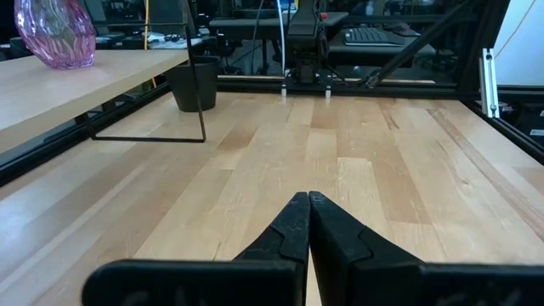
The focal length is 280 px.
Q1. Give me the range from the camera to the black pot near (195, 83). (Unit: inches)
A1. 19.6 in

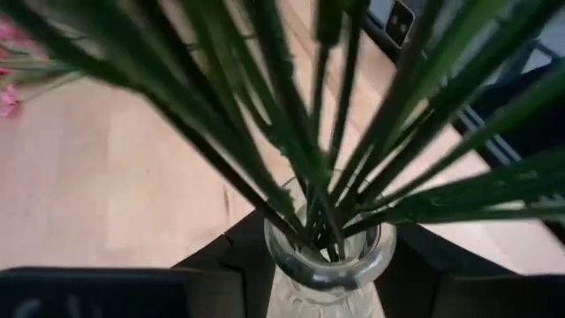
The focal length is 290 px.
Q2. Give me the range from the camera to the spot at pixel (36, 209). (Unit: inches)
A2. 9.4 in

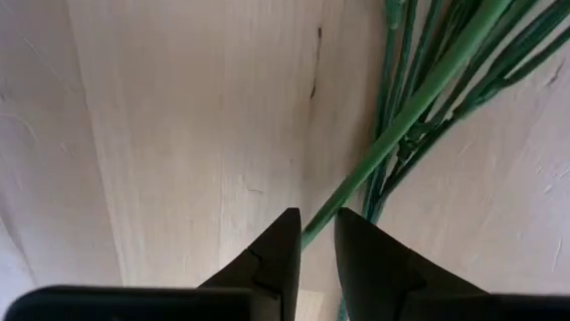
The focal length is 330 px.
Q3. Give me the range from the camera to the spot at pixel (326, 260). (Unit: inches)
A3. 5.0 in

